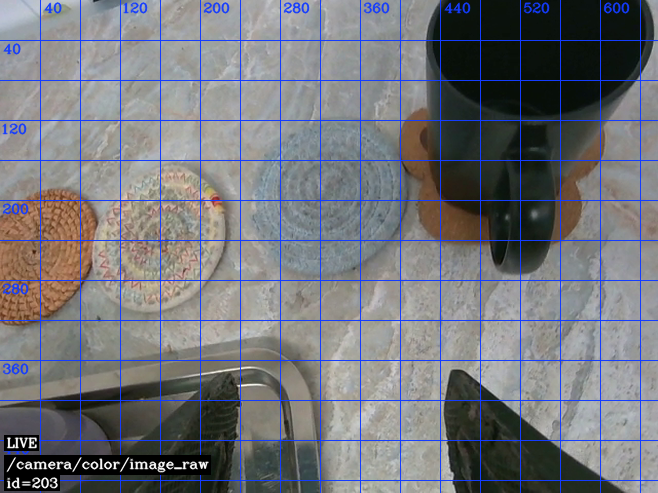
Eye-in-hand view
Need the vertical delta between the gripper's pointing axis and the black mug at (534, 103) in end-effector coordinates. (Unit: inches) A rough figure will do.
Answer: 2 inches up.
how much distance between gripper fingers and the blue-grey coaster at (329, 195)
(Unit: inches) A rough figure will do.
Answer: 7 inches.
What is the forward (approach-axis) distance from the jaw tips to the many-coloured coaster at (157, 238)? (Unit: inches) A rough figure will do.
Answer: 7 inches.
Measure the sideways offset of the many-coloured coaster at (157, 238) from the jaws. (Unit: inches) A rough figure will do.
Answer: 5 inches to the left.
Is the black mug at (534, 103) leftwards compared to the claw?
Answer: No.
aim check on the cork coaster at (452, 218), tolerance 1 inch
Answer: No.
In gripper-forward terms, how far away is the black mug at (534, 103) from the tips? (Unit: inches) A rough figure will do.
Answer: 7 inches.
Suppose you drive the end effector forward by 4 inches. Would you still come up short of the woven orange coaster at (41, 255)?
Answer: Yes.
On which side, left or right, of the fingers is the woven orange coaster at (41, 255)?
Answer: Left.
